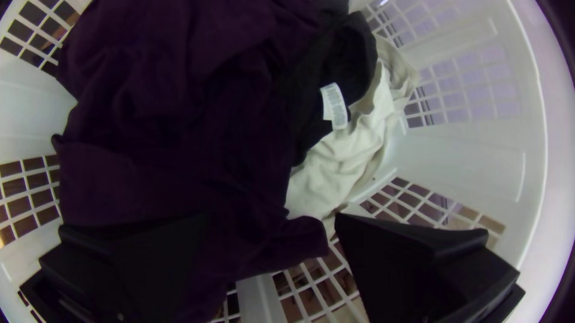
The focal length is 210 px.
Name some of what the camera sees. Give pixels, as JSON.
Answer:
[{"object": "white basket", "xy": [473, 152]}]

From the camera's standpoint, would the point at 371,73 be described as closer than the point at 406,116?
Yes

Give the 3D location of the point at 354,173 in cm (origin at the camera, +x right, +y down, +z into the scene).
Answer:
(8.9, 0.9, 21.5)

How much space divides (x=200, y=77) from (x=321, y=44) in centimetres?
10.4

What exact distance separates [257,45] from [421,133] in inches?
9.68

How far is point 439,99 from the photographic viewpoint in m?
0.19

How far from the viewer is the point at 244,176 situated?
160 millimetres

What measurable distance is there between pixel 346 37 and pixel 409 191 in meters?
0.19

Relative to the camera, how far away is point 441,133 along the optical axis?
0.21 meters

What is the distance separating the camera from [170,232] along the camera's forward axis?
68mm

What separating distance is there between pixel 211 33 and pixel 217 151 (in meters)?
0.09

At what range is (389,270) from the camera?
5.9 cm

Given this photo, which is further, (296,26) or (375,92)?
(375,92)

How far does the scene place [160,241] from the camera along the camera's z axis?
0.06m

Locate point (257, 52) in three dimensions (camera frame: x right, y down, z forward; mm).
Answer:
(-12, -90, 147)

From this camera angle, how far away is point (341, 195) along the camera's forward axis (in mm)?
220

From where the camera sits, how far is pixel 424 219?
178mm

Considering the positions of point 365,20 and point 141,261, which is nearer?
point 141,261
